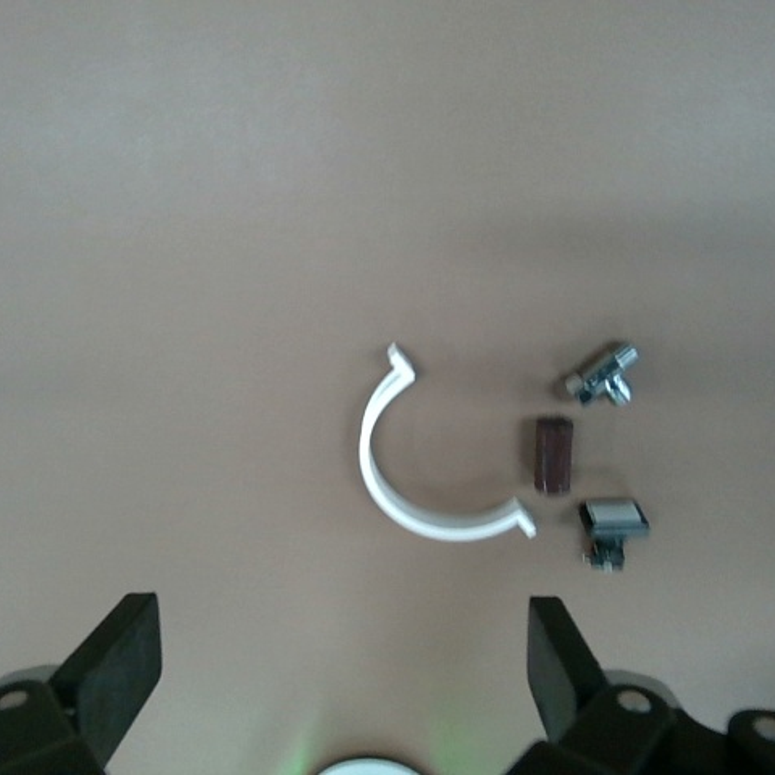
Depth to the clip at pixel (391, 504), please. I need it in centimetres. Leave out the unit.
52.8
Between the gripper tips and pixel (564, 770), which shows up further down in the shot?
pixel (564, 770)
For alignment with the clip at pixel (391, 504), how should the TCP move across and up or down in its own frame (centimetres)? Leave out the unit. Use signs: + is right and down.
1.7, 6.2
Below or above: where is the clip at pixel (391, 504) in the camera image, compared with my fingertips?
above
